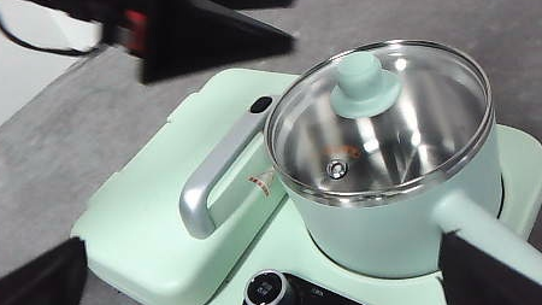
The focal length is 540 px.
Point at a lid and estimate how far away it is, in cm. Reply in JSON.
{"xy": [386, 118], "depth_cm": 37.2}
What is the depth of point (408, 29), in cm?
68.4
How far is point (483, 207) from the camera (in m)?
0.357
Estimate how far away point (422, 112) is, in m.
0.385
